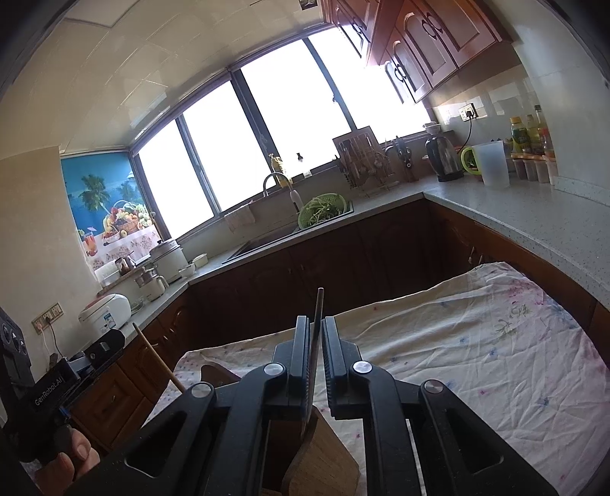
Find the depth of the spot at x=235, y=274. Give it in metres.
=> Depth: 1.268 m.
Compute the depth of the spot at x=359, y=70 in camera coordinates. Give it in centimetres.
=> It's roughly 135.3 cm from the lens.
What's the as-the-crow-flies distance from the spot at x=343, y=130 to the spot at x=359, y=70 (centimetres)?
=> Approximately 55.9 cm.
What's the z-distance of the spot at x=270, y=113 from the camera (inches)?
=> The depth is 62.5 in.
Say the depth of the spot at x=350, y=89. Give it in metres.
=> I'd say 1.429 m.
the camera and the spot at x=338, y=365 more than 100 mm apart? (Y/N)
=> N
